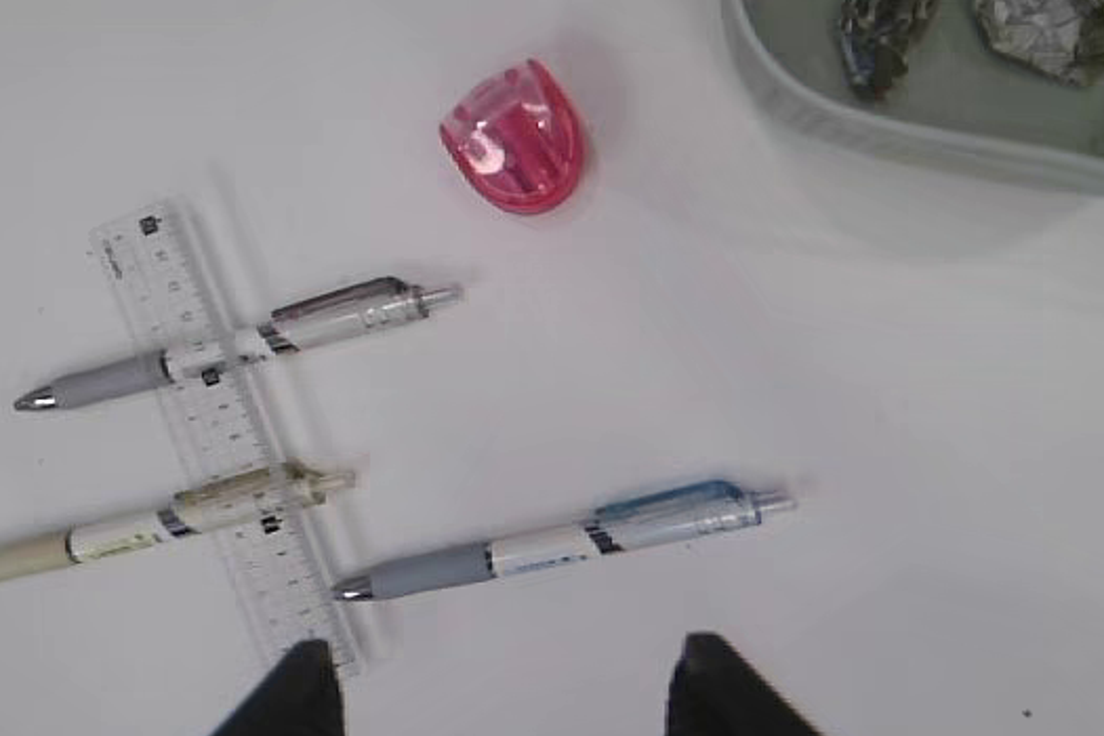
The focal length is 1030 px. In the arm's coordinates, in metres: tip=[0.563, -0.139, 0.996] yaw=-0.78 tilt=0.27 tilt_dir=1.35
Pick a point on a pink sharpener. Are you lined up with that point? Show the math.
Pink sharpener: pixel (512, 133)
Where the gripper would land: (581, 399)
Offset right in the picture ≈ -0.021 m
Offset up in the picture ≈ 0.080 m
Picture right, in the arm's axes = (cos(yaw), sin(yaw)) = (cos(-0.78), sin(-0.78)) = (0.711, -0.703)
Picture up, in the arm's axes = (-sin(yaw), cos(yaw)) = (0.703, 0.711)
Move = offset right · picture right + offset up · picture up = -0.021 · (0.711, -0.703) + 0.080 · (0.703, 0.711) = (0.041, 0.072) m
New position = tip + move = (0.563, -0.139) + (0.041, 0.072) = (0.604, -0.067) m
Length of the move = √(0.041² + 0.072²) = 0.083 m
Lined up (within 0.02 m)? 0.083 ≥ 0.02, so no
